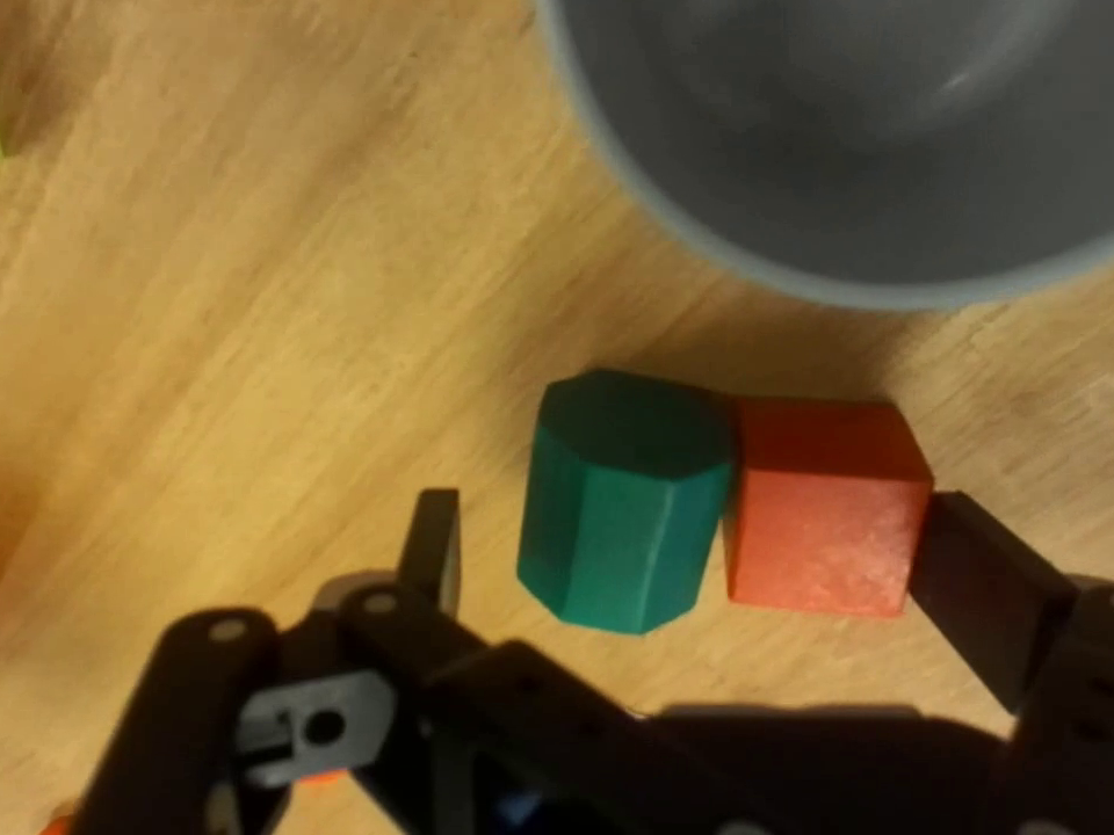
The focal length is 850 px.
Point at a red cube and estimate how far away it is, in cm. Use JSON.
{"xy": [824, 523], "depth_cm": 15.2}
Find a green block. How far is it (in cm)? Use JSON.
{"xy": [629, 510], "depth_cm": 14.9}
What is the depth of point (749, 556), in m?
0.16
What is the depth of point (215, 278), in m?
0.18
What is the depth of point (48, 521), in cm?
22.4
